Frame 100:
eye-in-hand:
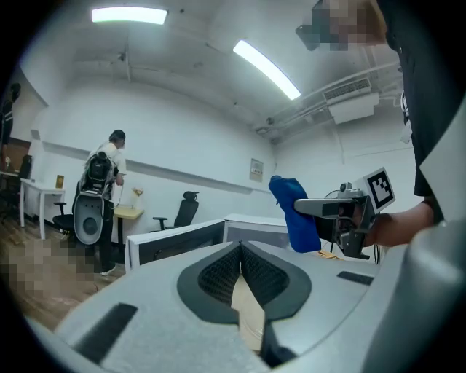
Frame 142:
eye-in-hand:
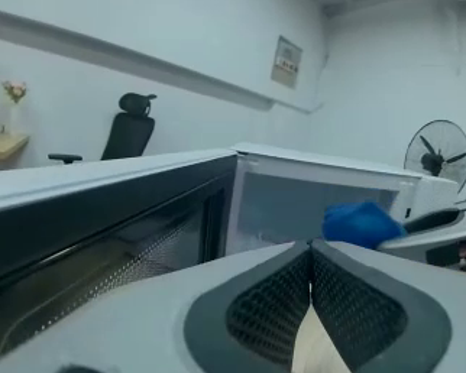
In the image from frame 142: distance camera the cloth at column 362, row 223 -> The camera is 18.1 cm from the cloth at column 362, row 223.
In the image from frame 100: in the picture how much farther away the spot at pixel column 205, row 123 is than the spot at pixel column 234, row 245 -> By about 194.8 cm.
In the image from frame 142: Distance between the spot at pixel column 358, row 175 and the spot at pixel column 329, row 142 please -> Straight line: 248.7 cm.
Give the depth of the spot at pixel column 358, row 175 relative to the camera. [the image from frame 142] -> Looks like 31.4 cm.
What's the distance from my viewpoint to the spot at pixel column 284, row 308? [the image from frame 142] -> The camera is 9.3 cm from the spot at pixel column 284, row 308.
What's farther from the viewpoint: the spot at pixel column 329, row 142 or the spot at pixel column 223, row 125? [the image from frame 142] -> That's the spot at pixel column 329, row 142.
